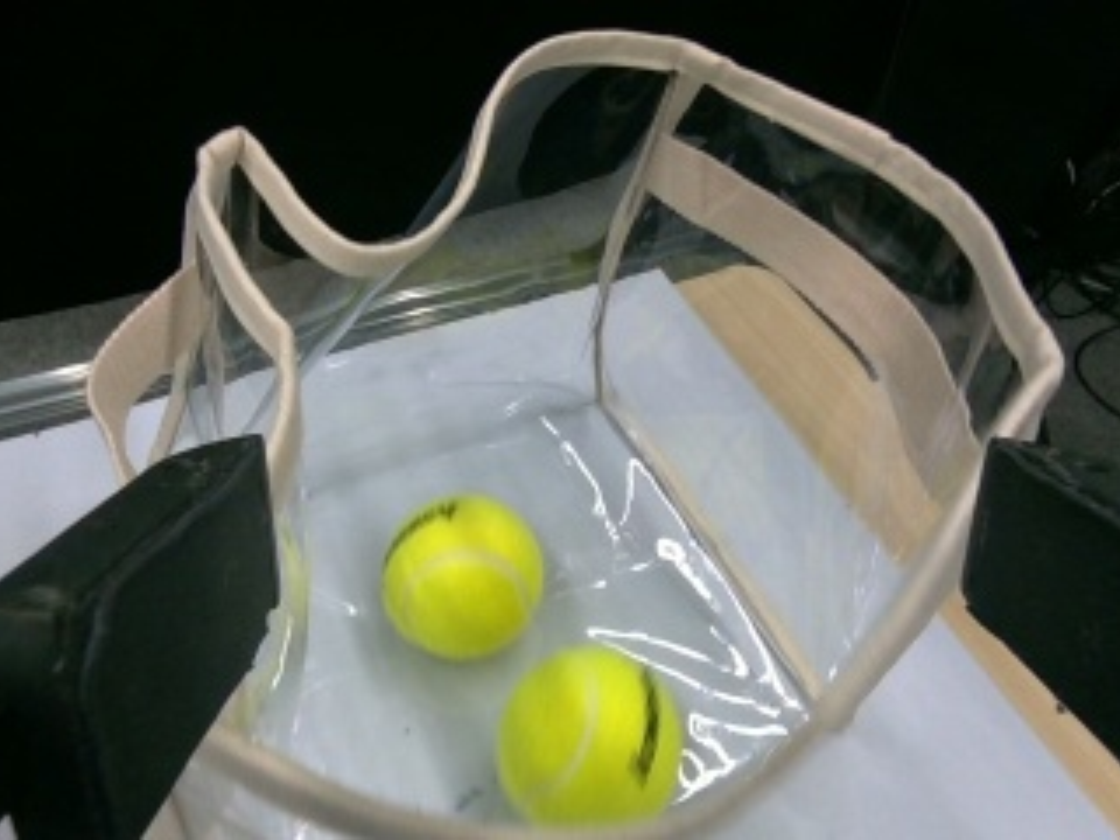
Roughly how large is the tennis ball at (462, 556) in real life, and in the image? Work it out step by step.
Physical size ≈ 6.7 cm
Edge pixels: (462, 495), (462, 659)
Size in the image = 659 − 495 = 164 px
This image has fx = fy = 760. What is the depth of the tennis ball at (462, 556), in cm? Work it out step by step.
Depth = focal length × physical size / size in the image = 760 × 6.7 / 164 = 31.0 cm
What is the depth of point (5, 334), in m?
1.199
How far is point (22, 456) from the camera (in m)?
0.375
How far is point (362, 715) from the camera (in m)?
0.313
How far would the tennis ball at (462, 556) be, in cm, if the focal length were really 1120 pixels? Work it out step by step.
Depth = focal length × physical size / size in the image = 1120 × 6.7 / 164 = 45.8 cm
